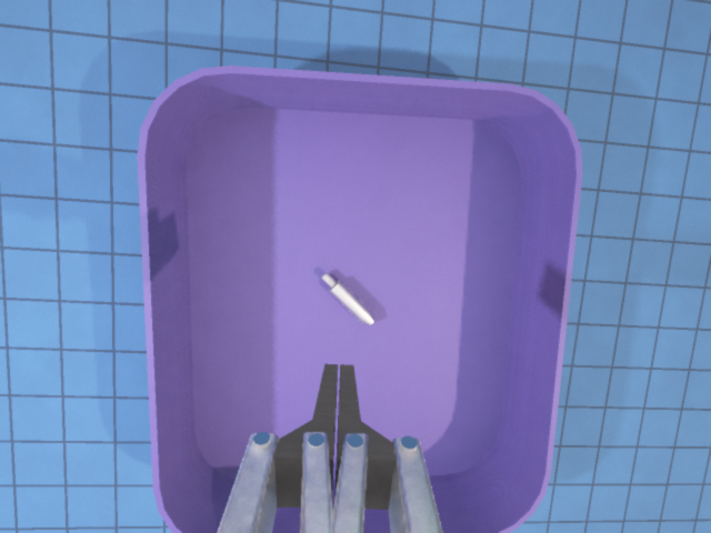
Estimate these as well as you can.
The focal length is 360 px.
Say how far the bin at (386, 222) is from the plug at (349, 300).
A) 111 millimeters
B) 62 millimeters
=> B
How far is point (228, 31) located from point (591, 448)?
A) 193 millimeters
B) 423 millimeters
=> B
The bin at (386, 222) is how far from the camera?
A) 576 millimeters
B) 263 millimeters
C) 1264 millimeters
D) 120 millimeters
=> B
